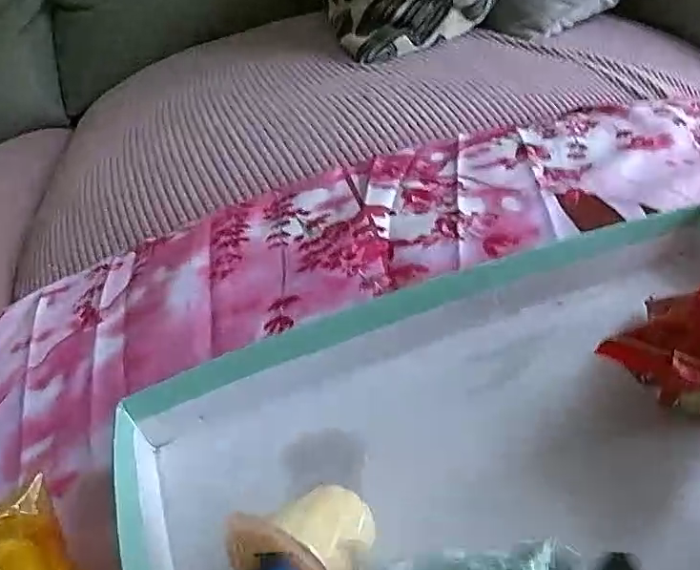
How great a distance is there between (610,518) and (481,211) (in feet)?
0.653

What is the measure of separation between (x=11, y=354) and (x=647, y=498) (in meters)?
0.343

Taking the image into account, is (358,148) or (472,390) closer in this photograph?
(472,390)

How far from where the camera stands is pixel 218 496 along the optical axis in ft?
0.689

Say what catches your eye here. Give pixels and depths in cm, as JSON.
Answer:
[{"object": "cream jelly cup", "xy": [314, 544], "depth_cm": 14.7}, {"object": "teal-rimmed white tray", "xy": [128, 482], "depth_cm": 19.5}]

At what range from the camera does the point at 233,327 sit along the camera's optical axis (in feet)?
0.930

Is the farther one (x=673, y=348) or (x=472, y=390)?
(x=472, y=390)

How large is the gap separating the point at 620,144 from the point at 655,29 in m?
0.336

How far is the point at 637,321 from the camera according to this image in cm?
23.7

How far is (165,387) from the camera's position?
22.4cm

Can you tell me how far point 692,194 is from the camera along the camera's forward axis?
317mm

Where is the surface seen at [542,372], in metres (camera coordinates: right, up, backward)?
(0.077, -0.034, -0.225)

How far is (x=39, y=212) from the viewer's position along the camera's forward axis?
539mm

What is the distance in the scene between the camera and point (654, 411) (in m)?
0.199

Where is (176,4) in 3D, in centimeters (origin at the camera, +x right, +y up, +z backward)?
(-27.7, 44.4, -81.3)

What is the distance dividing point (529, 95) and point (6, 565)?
1.542ft

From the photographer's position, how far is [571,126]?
40.1 centimetres

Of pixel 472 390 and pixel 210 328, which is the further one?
pixel 210 328
